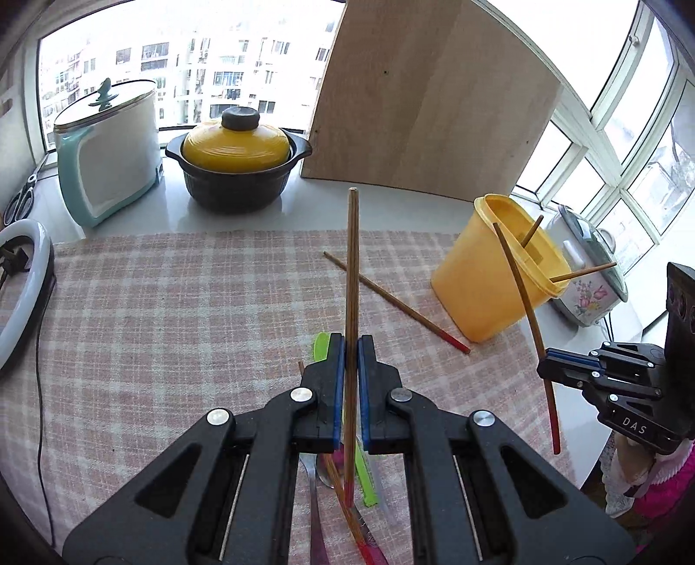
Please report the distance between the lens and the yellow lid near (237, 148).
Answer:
roughly 0.266 meters
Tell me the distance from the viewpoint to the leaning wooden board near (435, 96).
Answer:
roughly 0.369 meters
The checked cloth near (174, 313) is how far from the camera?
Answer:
roughly 0.223 meters
